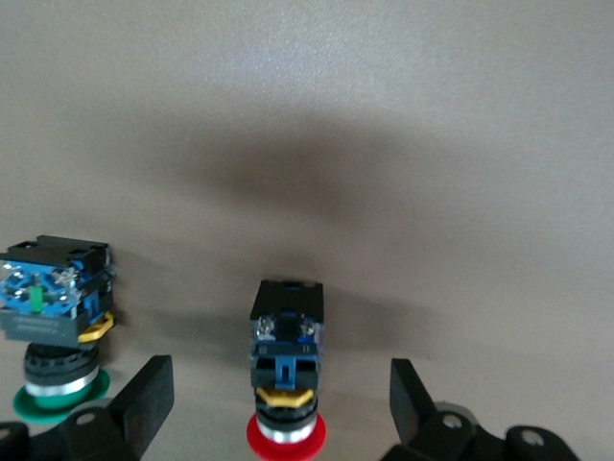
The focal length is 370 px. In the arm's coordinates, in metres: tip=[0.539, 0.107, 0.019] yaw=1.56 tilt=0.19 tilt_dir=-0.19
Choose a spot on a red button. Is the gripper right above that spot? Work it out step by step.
Red button: pixel (285, 385)
Going straight down, the gripper lands at: (284, 367)
Gap right in the picture ≈ 0.001 m
Gap up in the picture ≈ 0.000 m
Picture right, in the arm's axes = (cos(yaw), sin(yaw)) = (cos(1.56), sin(1.56)) = (0.011, 1.000)
Picture up, in the arm's axes = (-sin(yaw), cos(yaw)) = (-1.000, 0.011)
Move = gap right × picture right + gap up × picture up = 0.001 × (0.011, 1.000) + 0.000 × (-1.000, 0.011) = (0.000, 0.001) m
New position = tip + move = (0.539, 0.107) + (0.000, 0.001) = (0.539, 0.108) m
Distance to move = √(0.000² + 0.001²) = 0.001 m
Lined up (within 0.02 m)? 0.001 < 0.02, so yes
